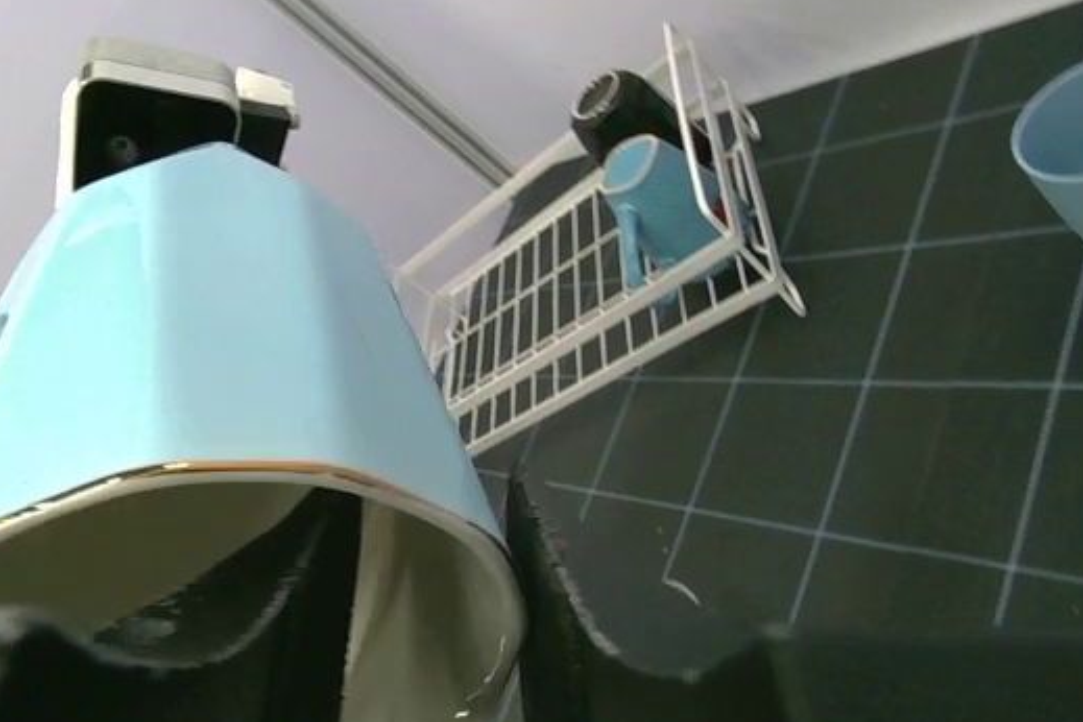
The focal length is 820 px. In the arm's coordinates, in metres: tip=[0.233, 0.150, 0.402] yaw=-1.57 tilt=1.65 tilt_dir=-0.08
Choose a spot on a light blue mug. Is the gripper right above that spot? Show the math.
Light blue mug: at (201, 353)
Spot straight below the gripper: (432, 481)
Offset right in the picture ≈ 0.016 m (as if seen from straight overhead; perspective puts the point's pixel left of the landing spot)
Offset up in the picture ≈ -0.019 m (as if seen from straight overhead; perspective puts the point's pixel above the landing spot)
Picture right, in the arm's axes = (cos(yaw), sin(yaw)) = (cos(-1.57), sin(-1.57)) = (0.001, -1.000)
Picture up, in the arm's axes = (-sin(yaw), cos(yaw)) = (1.000, 0.001)
Move = offset right × picture right + offset up × picture up = 0.016 × (0.001, -1.000) + (-0.019) × (1.000, 0.001) = (-0.019, -0.016) m
Target = tip + move = (0.233, 0.150) + (-0.019, -0.016) = (0.214, 0.134) m
Length of the move = √((-0.019)² + (-0.016)²) = 0.025 m
Lined up (within 0.02 m)? 0.025 ≥ 0.02, so no
